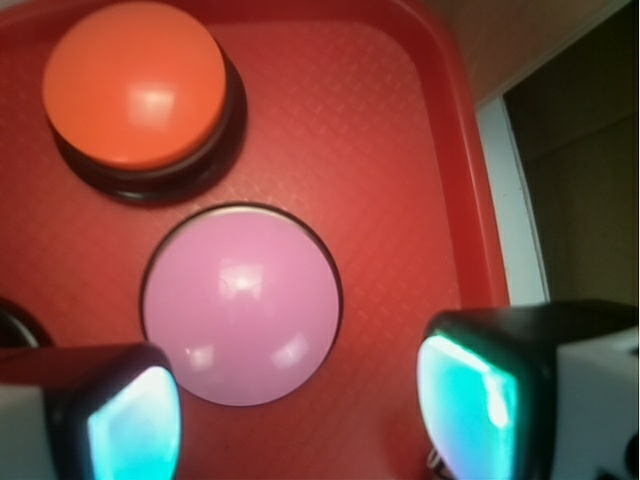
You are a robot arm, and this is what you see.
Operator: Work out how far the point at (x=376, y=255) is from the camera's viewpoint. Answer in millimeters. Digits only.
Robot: 155
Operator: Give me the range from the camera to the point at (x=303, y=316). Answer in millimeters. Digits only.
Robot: 115
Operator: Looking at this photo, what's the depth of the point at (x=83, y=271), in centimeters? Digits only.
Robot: 13.1
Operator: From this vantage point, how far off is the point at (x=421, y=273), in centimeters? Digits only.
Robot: 15.8
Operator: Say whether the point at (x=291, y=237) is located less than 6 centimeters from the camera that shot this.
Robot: No.
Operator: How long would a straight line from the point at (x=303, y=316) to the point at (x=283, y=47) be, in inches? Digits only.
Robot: 5.1
